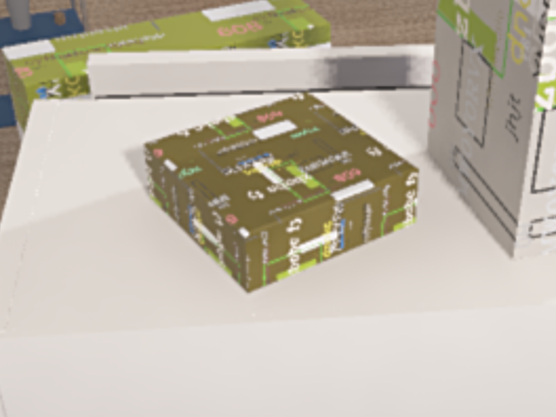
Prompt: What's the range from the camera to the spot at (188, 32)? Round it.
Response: The estimated depth of the spot at (188, 32) from the camera is 28 inches.

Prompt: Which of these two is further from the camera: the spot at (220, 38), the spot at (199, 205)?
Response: From the camera's viewpoint, the farther of the spot at (220, 38) and the spot at (199, 205) is the spot at (220, 38).

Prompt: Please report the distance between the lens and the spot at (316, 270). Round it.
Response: The camera's distance to the spot at (316, 270) comes out to 15 inches.

